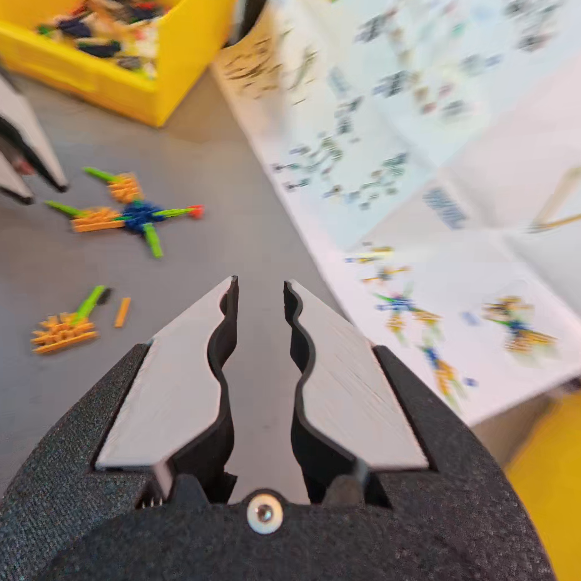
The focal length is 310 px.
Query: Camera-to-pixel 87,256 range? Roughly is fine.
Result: Approximately 10 inches.
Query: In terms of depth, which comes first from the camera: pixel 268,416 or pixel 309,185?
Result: Pixel 268,416.
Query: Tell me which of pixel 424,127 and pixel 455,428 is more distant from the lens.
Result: Pixel 424,127.
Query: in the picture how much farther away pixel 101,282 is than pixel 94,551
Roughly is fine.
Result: Approximately 8 inches.
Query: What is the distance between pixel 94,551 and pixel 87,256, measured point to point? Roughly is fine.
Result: Approximately 10 inches.
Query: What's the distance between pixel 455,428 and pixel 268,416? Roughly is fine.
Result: Approximately 7 inches.
